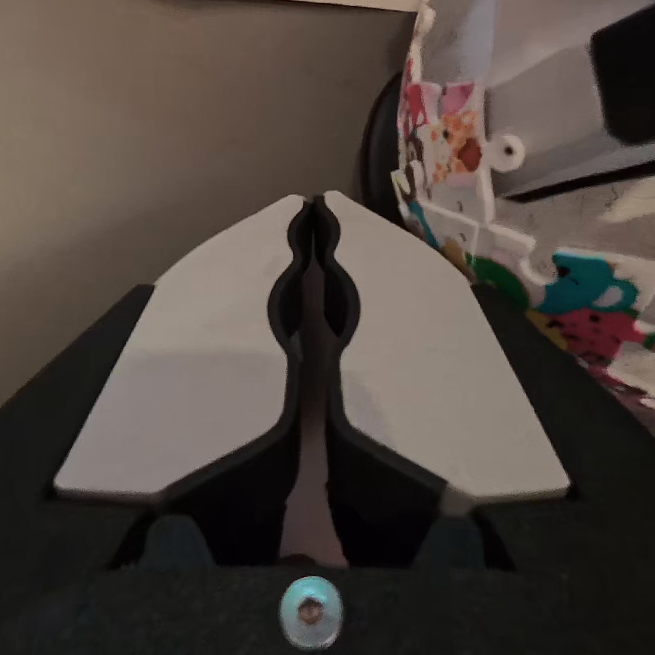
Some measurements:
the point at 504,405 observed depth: 7.6 centimetres.
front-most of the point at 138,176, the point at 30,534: The point at 30,534.
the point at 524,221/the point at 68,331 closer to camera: The point at 524,221.
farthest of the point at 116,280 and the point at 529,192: The point at 116,280.
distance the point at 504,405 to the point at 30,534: 6.0 centimetres.
